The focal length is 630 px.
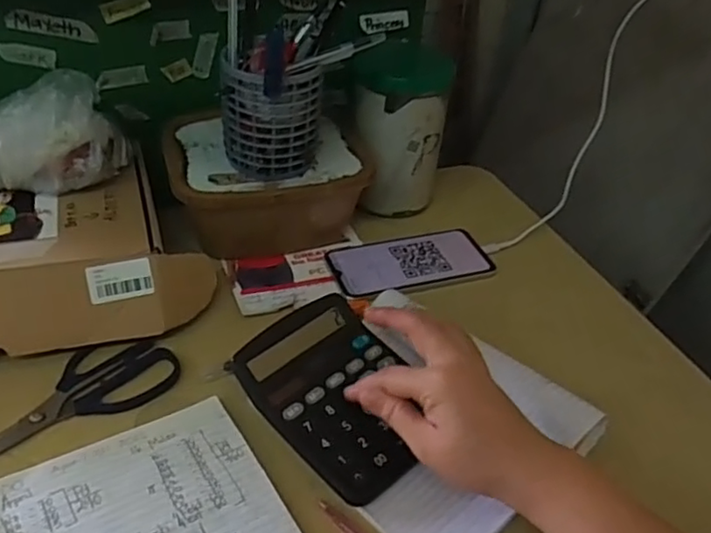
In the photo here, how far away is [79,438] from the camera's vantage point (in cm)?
45.2

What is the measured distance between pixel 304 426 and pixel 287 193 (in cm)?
21.8

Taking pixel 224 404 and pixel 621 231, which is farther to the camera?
pixel 621 231

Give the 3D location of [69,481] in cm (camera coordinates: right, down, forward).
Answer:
(-19.1, 14.3, 41.3)

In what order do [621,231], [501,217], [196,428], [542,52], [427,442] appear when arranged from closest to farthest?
[427,442]
[196,428]
[501,217]
[621,231]
[542,52]

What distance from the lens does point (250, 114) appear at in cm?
53.9

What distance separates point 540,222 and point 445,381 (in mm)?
341

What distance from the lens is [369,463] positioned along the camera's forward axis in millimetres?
439

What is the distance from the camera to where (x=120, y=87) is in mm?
618

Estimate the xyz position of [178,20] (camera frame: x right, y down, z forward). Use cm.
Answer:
(-17.0, -23.7, 60.1)

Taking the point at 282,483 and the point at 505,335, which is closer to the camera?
the point at 282,483

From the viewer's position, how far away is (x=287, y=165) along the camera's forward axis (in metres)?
0.576

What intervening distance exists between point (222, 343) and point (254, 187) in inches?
5.65

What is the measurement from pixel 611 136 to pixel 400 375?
2.583 feet

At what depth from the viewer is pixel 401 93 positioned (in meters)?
0.613

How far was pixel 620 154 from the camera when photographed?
1.047 m

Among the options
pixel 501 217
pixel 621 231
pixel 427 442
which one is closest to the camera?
pixel 427 442

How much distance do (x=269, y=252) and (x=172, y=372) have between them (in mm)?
169

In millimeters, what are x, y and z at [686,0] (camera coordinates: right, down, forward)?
(480, -388, 944)

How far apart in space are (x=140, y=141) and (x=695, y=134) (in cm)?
78.1

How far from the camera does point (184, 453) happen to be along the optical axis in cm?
43.9

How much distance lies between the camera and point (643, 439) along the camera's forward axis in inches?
20.63

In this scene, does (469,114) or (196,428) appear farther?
(469,114)
